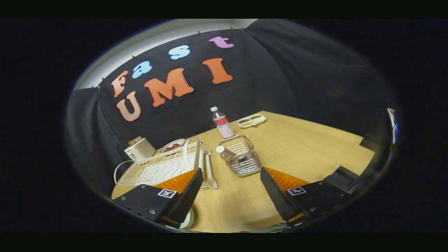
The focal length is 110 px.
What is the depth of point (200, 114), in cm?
77.5
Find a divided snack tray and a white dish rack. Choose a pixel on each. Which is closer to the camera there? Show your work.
Divided snack tray: at (252, 120), depth ≈ 61.2 cm
White dish rack: at (157, 169), depth ≈ 43.8 cm
Compare the depths: 43.8 < 61.2
Answer: white dish rack
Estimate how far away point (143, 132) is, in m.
0.768
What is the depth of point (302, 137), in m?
0.307
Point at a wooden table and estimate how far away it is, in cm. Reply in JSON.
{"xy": [301, 154], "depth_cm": 24.4}
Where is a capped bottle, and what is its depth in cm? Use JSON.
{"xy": [222, 122], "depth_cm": 50.3}
